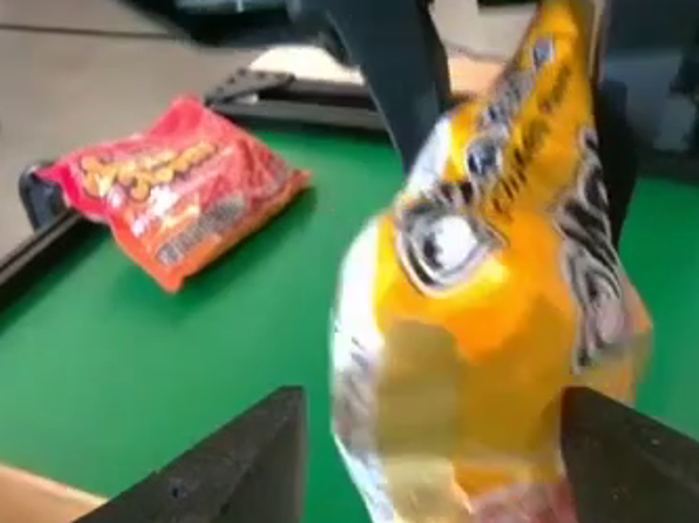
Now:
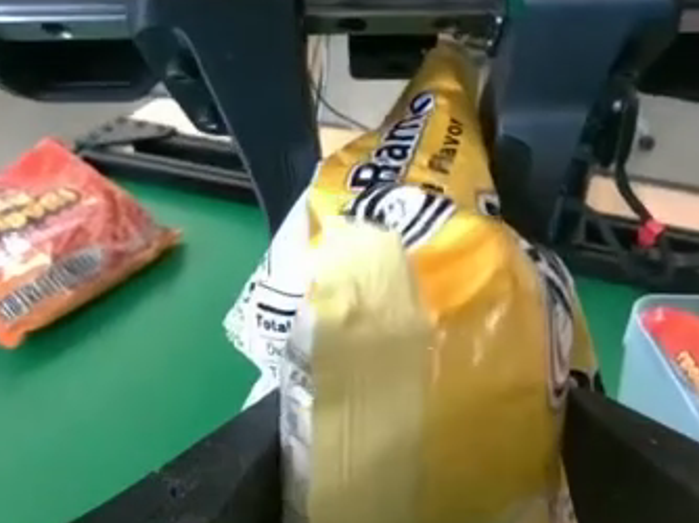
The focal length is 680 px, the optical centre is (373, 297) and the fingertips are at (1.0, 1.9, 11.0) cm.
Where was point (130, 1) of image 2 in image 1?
out of view
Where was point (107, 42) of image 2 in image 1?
[269, 11]
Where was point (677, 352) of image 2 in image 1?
out of view
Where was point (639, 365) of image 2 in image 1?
out of view
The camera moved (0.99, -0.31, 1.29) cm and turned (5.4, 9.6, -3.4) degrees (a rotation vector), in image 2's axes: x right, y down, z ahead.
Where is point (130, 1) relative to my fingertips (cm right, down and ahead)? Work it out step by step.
In image 1: out of view, so can't triangulate
Estimated depth: about 12.3 cm
Right of the camera = (x - centre x) * depth / focal length = (130 - 373) * 12.3 / 680 = -4.4 cm
Down from the camera = (y - centre y) * depth / focal length = (1 - 297) * 12.3 / 680 = -5.4 cm
From the fingertips = (right, down, depth) - fingertips = (-4.4, -5.4, 12.3) - (1.0, 1.9, 11.0) = (-5.4, -7.3, 1.3) cm
Between the fingers? no
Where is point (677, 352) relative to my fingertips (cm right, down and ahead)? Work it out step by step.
In image 1: out of view, so can't triangulate
Estimated depth: about 29.1 cm
Right of the camera = (x - centre x) * depth / focal length = (677 - 373) * 29.1 / 680 = 13.0 cm
Down from the camera = (y - centre y) * depth / focal length = (352 - 297) * 29.1 / 680 = 2.4 cm
From the fingertips = (right, down, depth) - fingertips = (13.0, 2.4, 29.1) - (1.0, 1.9, 11.0) = (12.0, 0.5, 18.1) cm
Between the fingers? no
